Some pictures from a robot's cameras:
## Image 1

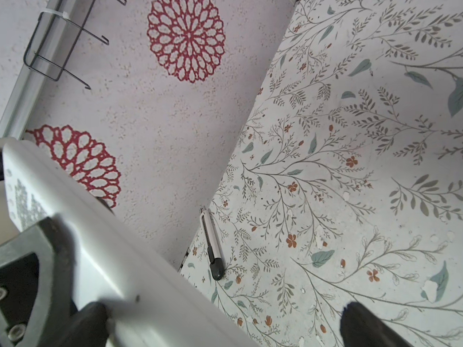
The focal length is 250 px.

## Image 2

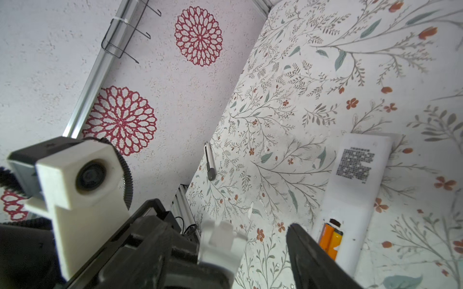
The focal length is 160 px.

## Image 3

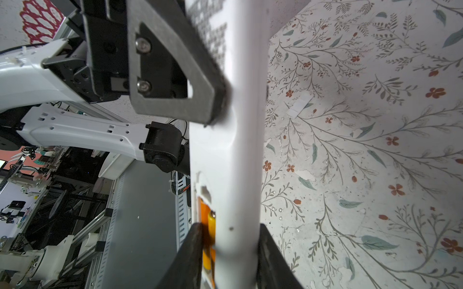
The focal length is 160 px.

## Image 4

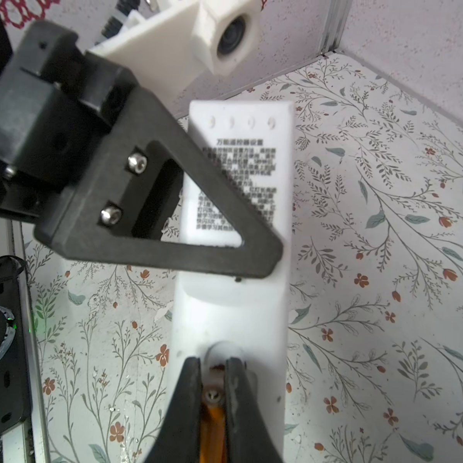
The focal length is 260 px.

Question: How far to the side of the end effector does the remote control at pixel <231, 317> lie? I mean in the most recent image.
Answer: 0.3 inches to the right

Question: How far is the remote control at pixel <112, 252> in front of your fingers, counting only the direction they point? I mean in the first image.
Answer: 0.3 inches

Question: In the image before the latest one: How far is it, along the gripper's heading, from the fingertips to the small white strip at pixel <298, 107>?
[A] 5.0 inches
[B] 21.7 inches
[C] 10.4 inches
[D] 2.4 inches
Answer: [C] 10.4 inches

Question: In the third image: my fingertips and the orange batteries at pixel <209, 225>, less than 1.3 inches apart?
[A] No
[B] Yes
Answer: [B] Yes

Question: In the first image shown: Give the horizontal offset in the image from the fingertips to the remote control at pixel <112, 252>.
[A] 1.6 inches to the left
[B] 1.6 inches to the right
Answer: [A] 1.6 inches to the left

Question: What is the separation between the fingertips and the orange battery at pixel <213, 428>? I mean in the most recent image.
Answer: 0.6 inches

